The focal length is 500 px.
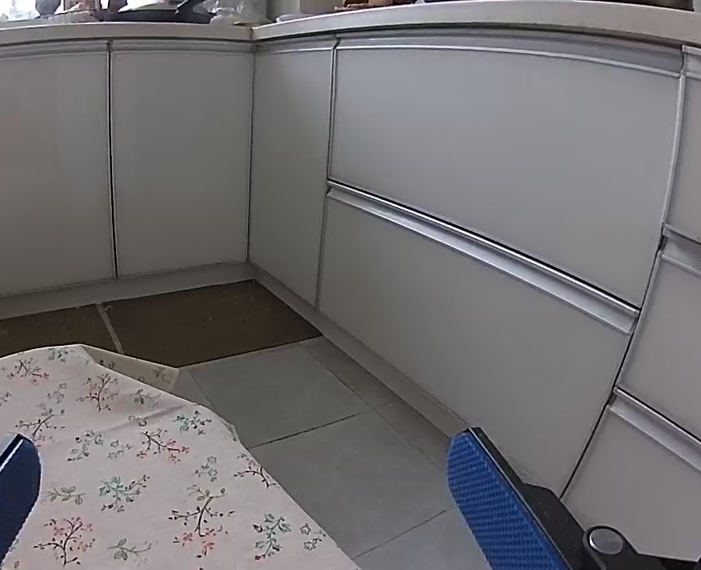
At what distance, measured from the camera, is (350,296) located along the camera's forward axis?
1098 mm

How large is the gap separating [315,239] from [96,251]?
1.929 feet

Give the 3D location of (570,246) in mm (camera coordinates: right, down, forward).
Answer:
(310, -54, 644)

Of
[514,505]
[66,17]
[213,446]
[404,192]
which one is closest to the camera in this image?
[514,505]

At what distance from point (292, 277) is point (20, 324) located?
2.456 feet

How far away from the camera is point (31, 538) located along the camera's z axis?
1.040 ft

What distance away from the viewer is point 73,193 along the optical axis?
1.103 meters

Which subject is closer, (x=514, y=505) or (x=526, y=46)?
(x=514, y=505)

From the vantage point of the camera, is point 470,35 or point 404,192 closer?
point 470,35

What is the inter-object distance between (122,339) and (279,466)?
567mm

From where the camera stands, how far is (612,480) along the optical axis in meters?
0.609

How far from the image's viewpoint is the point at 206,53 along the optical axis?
1180mm

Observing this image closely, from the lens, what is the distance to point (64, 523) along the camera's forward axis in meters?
0.344

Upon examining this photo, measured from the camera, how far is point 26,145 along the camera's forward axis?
983 mm

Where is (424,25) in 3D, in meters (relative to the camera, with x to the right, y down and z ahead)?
(0.144, -0.436, 0.761)

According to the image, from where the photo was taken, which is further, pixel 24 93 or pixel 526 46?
pixel 24 93

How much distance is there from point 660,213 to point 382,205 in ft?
1.804

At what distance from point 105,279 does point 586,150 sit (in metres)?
1.192

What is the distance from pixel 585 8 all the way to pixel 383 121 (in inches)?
18.50

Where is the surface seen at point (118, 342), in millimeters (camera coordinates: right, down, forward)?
(-566, 141, 1124)

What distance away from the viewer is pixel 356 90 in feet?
3.141

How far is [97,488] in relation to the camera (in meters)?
0.393

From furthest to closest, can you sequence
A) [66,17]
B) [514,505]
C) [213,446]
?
1. [66,17]
2. [213,446]
3. [514,505]
